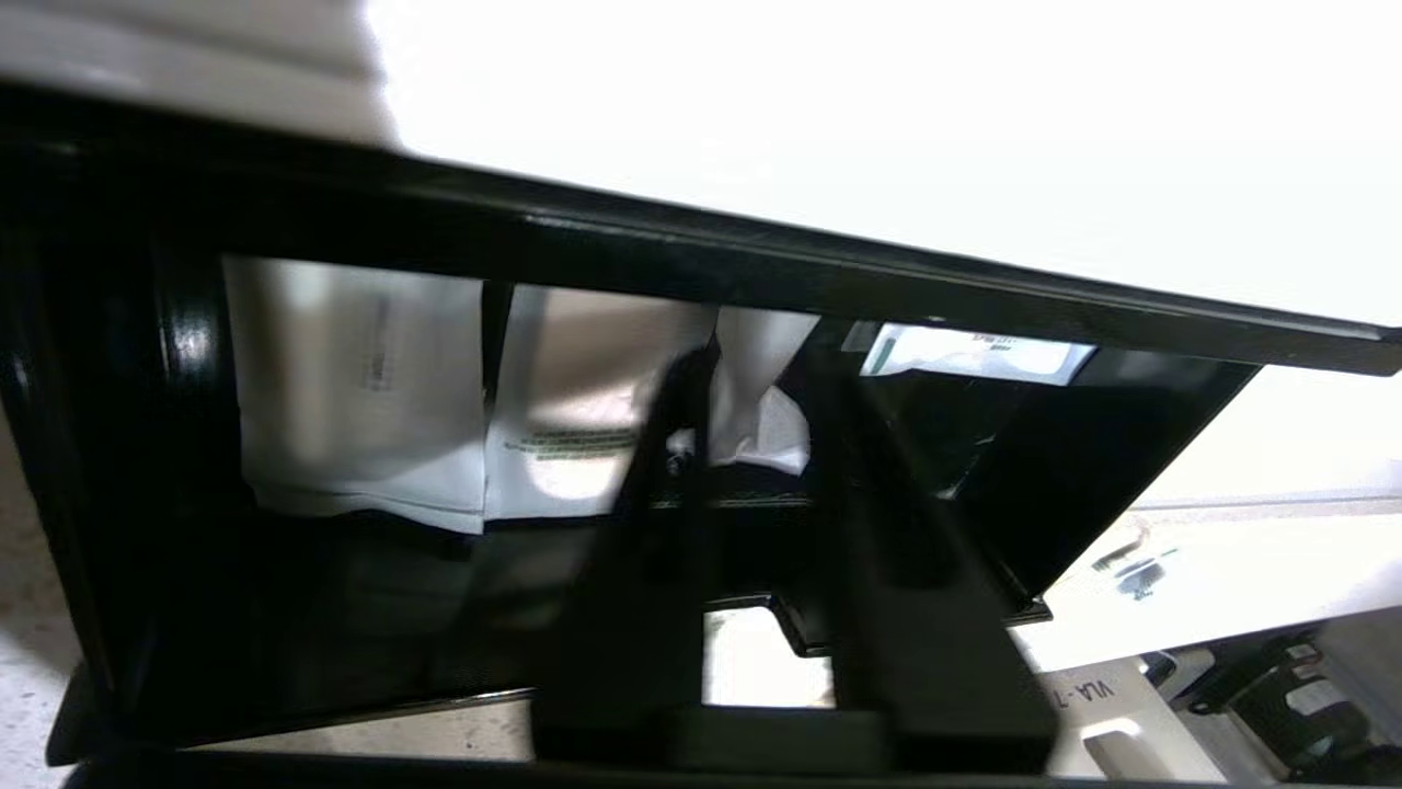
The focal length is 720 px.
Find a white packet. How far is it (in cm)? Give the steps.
Position in the image: (357, 338)
Opposite edges: (238, 395), (481, 395)
Apparent size = 481 - 238 = 243 px
True size: about 3.7 cm
Distance from the camera = focal length * true size / apparent size = 720 * 3.7 / 243 = 11.0 cm
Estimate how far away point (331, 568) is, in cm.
13.6
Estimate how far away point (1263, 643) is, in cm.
68.3
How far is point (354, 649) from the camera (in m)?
0.127
